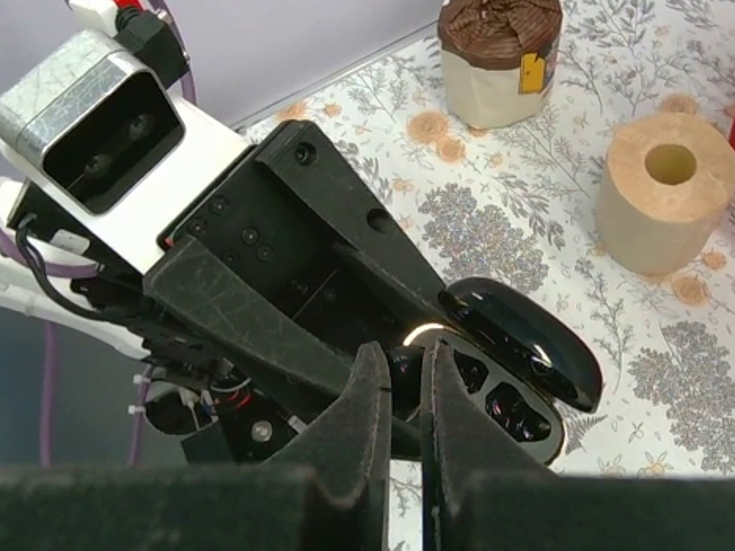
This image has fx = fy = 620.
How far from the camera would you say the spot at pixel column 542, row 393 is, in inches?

Roughly 6.8 in from the viewpoint.

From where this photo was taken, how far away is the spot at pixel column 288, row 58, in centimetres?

Roughly 75.6 cm.

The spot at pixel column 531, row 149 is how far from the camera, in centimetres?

64.1 cm, roughly.

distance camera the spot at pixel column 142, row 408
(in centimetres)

The spot at pixel column 142, row 408 sits about 61.8 cm away.

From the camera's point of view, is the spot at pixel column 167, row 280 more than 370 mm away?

nope

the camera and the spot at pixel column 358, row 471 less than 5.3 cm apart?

nope

